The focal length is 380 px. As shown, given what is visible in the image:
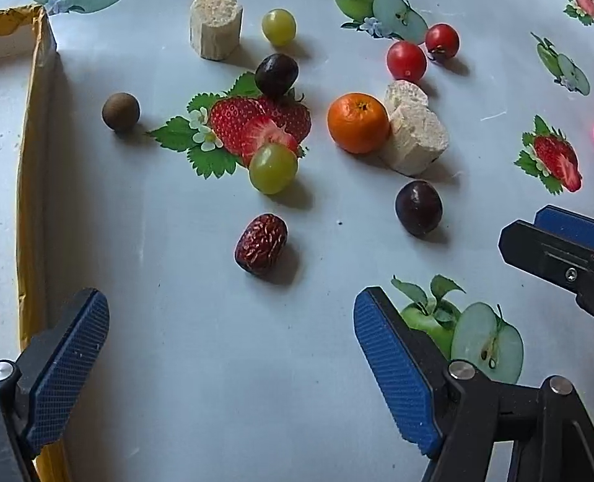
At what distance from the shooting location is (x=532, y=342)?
199 millimetres

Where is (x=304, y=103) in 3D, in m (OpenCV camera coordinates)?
(0.006, -0.085, 0.227)

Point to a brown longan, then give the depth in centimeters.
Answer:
[121,112], 17.7 centimeters

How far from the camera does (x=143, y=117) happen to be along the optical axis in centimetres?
19.6

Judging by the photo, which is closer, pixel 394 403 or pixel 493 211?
pixel 394 403

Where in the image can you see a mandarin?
(359, 122)

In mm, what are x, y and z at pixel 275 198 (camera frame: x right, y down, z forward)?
(-11, -22, 199)

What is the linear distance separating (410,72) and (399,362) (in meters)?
0.21

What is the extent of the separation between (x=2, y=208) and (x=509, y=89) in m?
0.39

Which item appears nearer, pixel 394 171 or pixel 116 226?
pixel 116 226

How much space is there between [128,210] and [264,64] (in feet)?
0.37

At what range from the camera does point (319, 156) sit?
215 millimetres

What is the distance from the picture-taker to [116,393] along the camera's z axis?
14.6cm

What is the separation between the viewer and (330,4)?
0.26 m

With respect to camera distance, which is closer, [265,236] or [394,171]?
[265,236]

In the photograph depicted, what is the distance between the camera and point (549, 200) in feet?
0.80

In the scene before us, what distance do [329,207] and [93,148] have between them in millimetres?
133

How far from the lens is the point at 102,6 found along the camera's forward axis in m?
0.21

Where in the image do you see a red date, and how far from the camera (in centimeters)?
[262,244], 17.0 centimeters

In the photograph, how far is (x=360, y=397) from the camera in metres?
0.17
